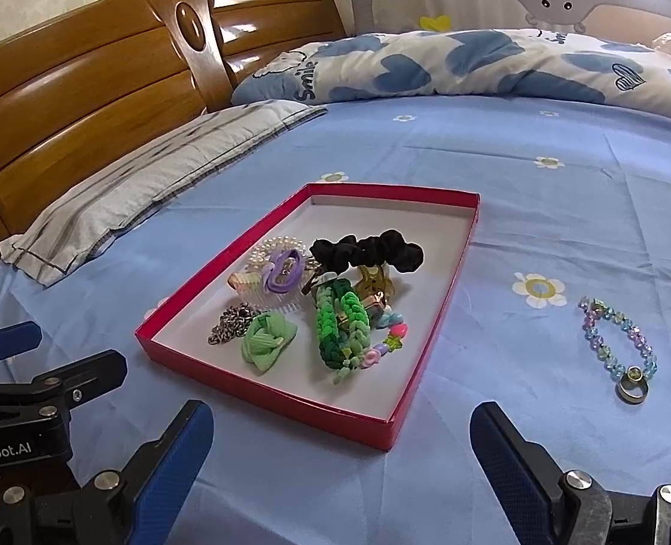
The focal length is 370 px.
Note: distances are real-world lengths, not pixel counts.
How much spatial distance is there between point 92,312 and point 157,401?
0.197 metres

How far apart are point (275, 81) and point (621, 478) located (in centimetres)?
112.4

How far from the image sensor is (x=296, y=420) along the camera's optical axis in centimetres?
20.4

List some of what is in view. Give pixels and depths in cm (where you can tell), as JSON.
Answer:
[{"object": "ring", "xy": [620, 391]}, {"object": "red tray", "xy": [427, 349], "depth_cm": 20.5}]

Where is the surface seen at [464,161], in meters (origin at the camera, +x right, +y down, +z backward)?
(0.188, -0.165, -0.501)

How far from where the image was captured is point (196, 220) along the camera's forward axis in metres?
0.506

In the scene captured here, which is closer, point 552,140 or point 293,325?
point 293,325

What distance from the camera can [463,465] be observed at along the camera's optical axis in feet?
0.536

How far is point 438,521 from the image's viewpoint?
0.461 ft

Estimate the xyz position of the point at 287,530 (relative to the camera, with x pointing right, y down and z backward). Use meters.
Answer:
(-0.024, 0.127, -0.149)

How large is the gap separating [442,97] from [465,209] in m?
0.637

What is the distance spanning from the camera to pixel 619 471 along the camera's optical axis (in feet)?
0.431

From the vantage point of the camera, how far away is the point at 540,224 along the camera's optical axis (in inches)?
13.52

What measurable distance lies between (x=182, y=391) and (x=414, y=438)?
0.538 feet

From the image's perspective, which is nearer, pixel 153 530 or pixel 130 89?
pixel 153 530

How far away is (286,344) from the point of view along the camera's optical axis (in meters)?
0.264

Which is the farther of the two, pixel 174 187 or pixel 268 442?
pixel 174 187

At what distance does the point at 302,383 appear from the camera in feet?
0.760
